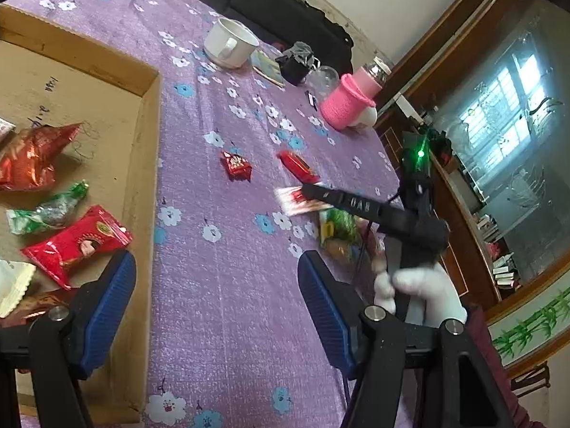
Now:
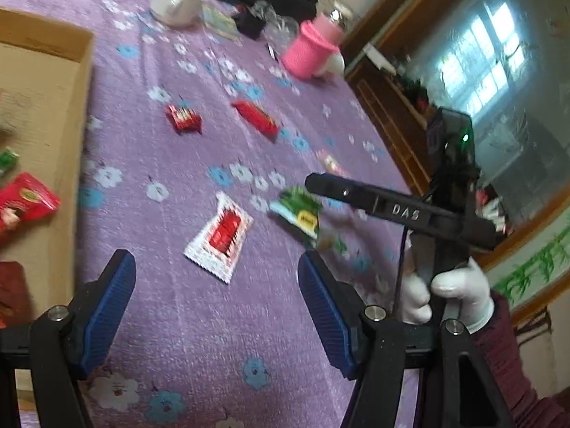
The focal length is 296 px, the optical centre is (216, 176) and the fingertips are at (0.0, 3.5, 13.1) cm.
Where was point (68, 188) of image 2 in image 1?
[144, 228]
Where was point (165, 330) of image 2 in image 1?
[212, 357]
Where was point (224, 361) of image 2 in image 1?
[257, 387]
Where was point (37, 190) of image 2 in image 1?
[110, 224]
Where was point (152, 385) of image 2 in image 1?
[198, 404]
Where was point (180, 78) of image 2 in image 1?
[232, 123]
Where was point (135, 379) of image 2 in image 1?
[184, 398]
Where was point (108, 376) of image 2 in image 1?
[161, 394]
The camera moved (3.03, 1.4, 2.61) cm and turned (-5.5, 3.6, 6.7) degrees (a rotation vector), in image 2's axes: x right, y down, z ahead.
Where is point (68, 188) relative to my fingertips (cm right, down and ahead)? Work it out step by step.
Same point in image 1: (144, 228)
Lens distortion: too large to triangulate
Estimated depth: about 15.0 cm
Right of the camera: about -8.3 cm
Down from the camera: about 0.7 cm
Offset = (right, down, depth) - fingertips = (-8.3, 0.7, 15.0) - (0.0, 3.5, 13.1) = (-8.3, -2.8, 1.9) cm
Between the fingers? no
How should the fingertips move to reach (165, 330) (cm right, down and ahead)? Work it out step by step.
Same point in image 1: (212, 357)
Lens distortion: too large to triangulate
Estimated depth: about 15.9 cm
Right of the camera: about -3.1 cm
Down from the camera: about 9.2 cm
Offset = (right, down, depth) - fingertips = (-3.1, 9.2, 15.9) - (0.0, 3.5, 13.1) = (-3.1, 5.7, 2.8) cm
Between the fingers? no
